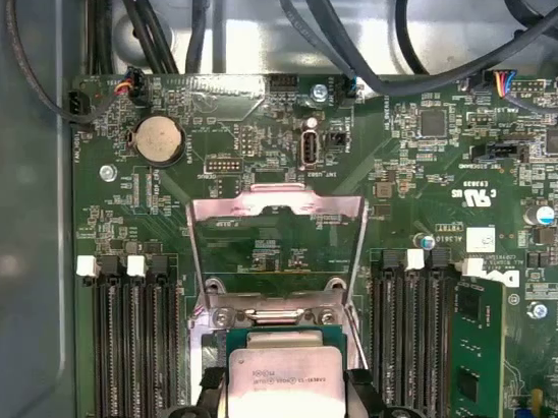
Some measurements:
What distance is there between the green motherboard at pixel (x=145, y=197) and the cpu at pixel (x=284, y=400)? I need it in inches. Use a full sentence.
From the green motherboard at pixel (x=145, y=197) to the cpu at pixel (x=284, y=400) it is 4.1 inches.
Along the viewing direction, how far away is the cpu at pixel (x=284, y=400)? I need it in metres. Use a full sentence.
The estimated depth of the cpu at pixel (x=284, y=400) from the camera is 0.146 metres.
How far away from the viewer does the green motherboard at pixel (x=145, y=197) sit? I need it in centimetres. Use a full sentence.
The distance from the camera to the green motherboard at pixel (x=145, y=197) is 17.9 centimetres.
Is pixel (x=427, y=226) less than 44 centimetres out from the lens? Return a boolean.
True
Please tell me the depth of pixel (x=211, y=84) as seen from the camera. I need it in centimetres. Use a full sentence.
The camera sees pixel (x=211, y=84) at a depth of 18.2 centimetres.
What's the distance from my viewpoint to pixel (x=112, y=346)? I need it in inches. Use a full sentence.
Pixel (x=112, y=346) is at a depth of 6.9 inches.
